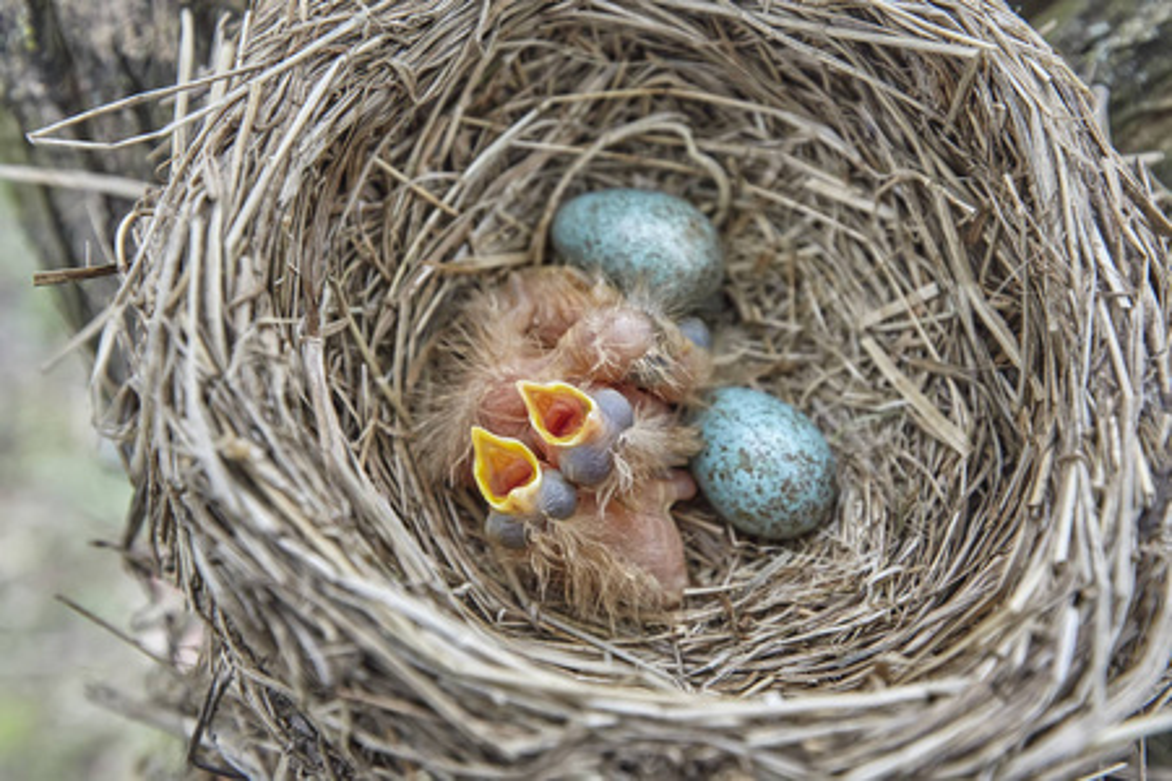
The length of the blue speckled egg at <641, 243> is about 28 millimetres.
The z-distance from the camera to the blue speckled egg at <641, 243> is 204 millimetres.
